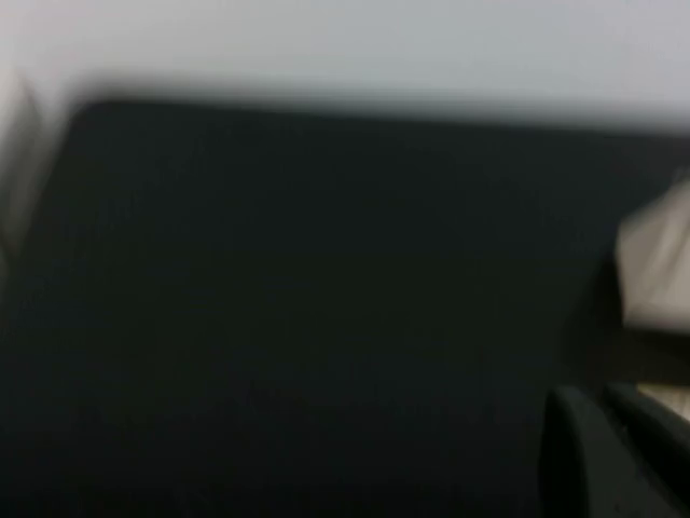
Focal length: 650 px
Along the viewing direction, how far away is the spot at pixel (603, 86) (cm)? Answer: 55 centimeters
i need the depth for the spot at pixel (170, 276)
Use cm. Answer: 42 centimeters
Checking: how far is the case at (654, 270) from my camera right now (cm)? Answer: 39 centimeters
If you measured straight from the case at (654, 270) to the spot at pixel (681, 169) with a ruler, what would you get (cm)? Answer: 18 centimeters
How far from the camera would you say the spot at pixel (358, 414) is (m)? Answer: 0.37 meters
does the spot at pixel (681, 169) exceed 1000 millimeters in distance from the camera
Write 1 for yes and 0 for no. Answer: 0
